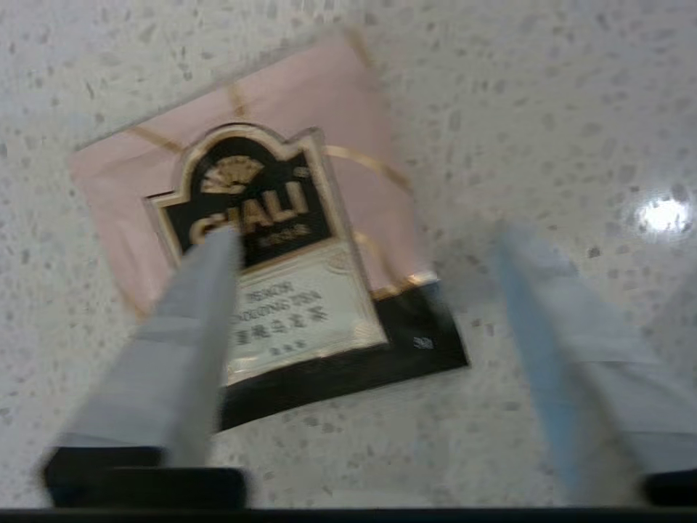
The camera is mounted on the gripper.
Prompt: The pale-pink tea sachet located at (292, 102) closer than 20 cm to the lens?
Response: Yes.

Prompt: For this image, determine the depth of pixel (417, 226). A rough figure will do.
Response: Looks like 12 cm.

Prompt: Range to pixel (288, 362)? A rough figure will do.
Response: Approximately 12 cm.

